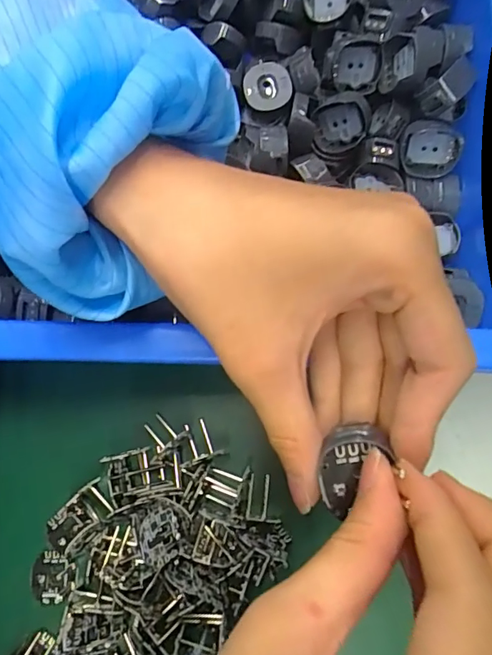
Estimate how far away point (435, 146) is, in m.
0.236
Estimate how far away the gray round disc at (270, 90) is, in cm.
25.1
